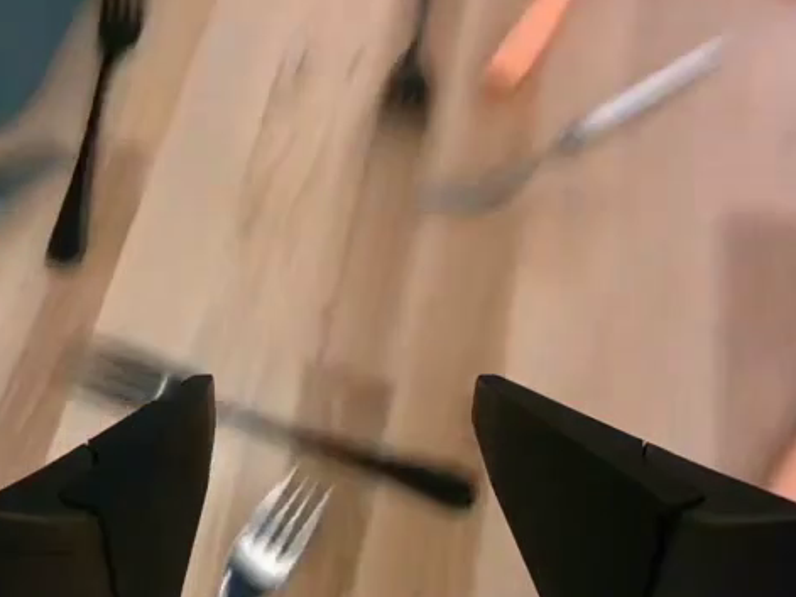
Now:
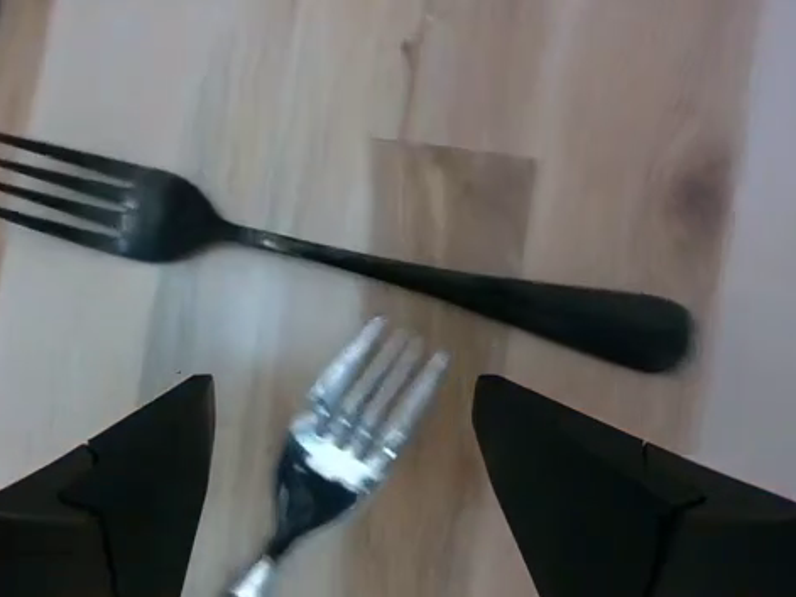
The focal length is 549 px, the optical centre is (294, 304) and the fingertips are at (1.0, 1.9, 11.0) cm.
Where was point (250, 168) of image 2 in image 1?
[231, 366]
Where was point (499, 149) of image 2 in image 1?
[374, 375]
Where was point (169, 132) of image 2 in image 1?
[184, 338]
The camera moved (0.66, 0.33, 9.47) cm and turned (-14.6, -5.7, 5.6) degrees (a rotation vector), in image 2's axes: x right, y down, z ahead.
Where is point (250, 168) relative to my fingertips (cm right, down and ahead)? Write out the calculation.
In image 1: (231, 366)
Lens distortion: small
Corrected for the turn = (231, 366) rotated by (14.6, 5.7, -5.6) degrees = (285, 229)
Disparity in y = 229 - 168 = 61 px
Pixels from centre = 229 - 304 = -75 px
Depth = (focal length · move down - pixels from centre · move ahead) / disparity = (549 · 0.33 - (-75) · 9.47) / 61 = (181.17 - (-710.25)) / 61 = 891.42 / 61 = 14.6 cm
Right of the camera = (x - centre x) · depth / focal length = (250 - 294) · 14.6 / 549 = -1.2 cm
Down from the camera = (y - centre y) · depth / focal length = (168 - 304) · 14.6 / 549 = -3.6 cm
Offset = (right, down, depth) - fingertips = (-1.2, -3.6, 14.6) - (1.0, 1.9, 11.0) = (-2.2, -5.5, 3.6) cm
Between the fingers? no
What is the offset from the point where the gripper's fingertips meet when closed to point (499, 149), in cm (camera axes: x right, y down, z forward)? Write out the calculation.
In image 1: (374, 375)
Lens distortion: small
Corrected for the turn = (374, 375) rotated by (14.6, 5.7, -5.6) degrees = (431, 223)
Disparity in y = 223 - 149 = 74 px
Pixels from centre = 223 - 304 = -81 px
Depth = (focal length · move down - pixels from centre · move ahead) / disparity = (549 · 0.33 - (-81) · 9.47) / 74 = (181.17 - (-767.07)) / 74 = 948.24 / 74 = 12.8 cm
Right of the camera = (x - centre x) · depth / focal length = (499 - 294) · 12.8 / 549 = 4.8 cm
Down from the camera = (y - centre y) · depth / focal length = (149 - 304) · 12.8 / 549 = -3.6 cm
Offset = (right, down, depth) - fingertips = (4.8, -3.6, 12.8) - (1.0, 1.9, 11.0) = (3.8, -5.5, 1.8) cm
Between the fingers? no
